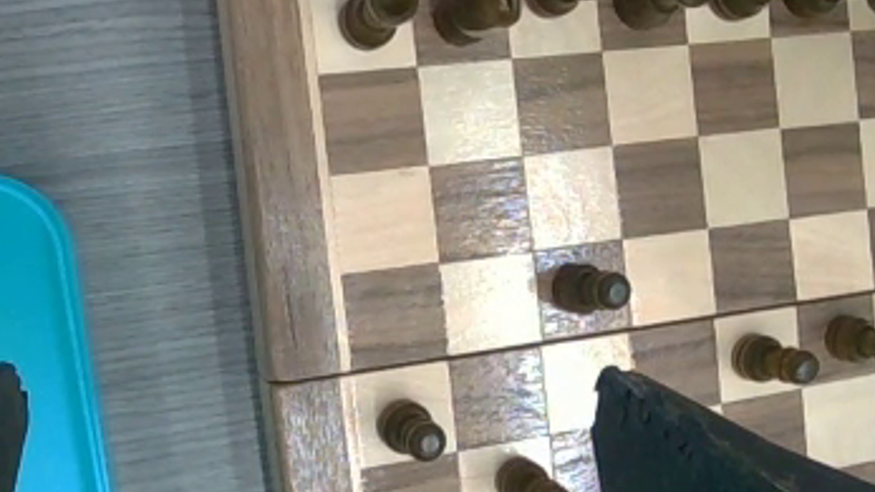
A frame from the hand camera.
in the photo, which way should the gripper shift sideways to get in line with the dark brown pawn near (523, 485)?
right
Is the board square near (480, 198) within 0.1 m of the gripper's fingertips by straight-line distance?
no
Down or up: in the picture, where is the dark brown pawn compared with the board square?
down
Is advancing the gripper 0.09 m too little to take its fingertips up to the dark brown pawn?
no
